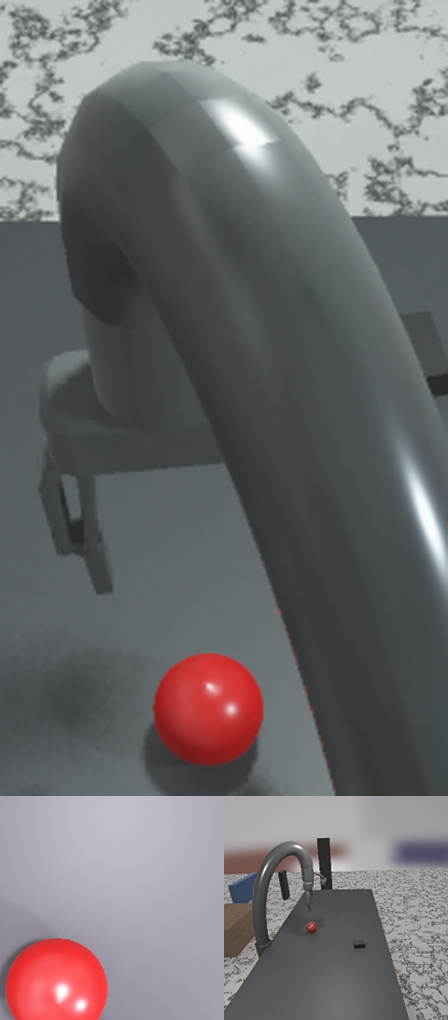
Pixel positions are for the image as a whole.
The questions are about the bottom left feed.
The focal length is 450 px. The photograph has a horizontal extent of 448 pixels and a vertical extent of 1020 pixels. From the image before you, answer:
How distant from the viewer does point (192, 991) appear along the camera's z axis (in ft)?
1.105

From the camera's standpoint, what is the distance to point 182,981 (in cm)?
33.5

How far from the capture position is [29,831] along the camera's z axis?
306 millimetres

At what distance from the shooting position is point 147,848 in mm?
318

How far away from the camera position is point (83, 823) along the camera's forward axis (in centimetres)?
31.0

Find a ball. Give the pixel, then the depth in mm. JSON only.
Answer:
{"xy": [56, 989], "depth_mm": 256}
